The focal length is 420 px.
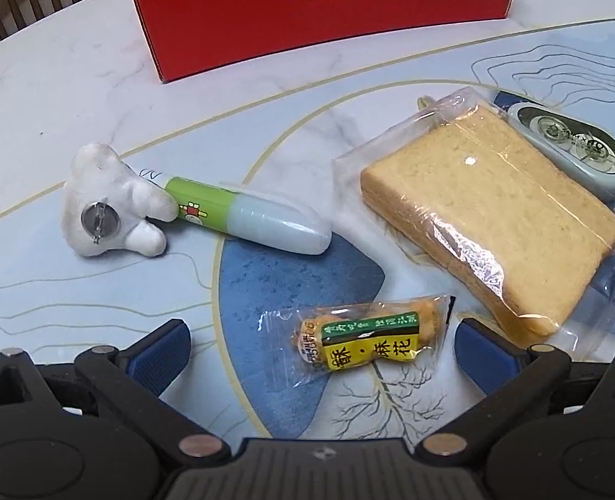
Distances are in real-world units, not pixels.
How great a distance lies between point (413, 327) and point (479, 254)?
3.9 centimetres

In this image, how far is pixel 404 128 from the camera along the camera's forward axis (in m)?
0.217

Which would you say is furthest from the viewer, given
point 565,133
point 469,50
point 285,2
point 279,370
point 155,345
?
point 469,50

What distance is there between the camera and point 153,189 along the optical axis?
0.576 feet

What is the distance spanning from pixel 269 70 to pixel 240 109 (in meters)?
0.042

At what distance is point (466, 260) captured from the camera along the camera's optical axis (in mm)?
152

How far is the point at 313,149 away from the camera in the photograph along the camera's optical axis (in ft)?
0.707

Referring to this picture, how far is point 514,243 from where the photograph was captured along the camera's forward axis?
0.493 feet

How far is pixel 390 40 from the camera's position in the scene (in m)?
0.267

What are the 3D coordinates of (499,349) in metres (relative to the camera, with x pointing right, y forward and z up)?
(0.053, 0.105, -0.029)

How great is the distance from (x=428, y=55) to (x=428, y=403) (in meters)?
0.226

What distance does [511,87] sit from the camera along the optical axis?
0.236m

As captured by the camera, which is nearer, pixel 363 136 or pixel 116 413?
pixel 116 413

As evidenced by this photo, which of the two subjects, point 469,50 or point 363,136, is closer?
point 363,136

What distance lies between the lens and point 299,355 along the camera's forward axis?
0.523 feet

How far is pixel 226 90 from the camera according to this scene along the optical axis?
0.248 metres

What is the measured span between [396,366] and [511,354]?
6.1 centimetres

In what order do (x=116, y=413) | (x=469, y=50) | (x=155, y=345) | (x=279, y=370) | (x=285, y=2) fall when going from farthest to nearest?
(x=469, y=50)
(x=285, y=2)
(x=279, y=370)
(x=155, y=345)
(x=116, y=413)

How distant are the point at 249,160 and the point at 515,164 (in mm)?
134

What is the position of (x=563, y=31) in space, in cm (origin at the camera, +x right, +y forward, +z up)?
(22.8, 27.9, 19.1)

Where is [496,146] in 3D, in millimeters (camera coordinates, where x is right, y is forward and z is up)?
(88, 176, 47)

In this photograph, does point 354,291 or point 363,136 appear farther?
point 363,136

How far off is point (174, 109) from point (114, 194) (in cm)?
9.9
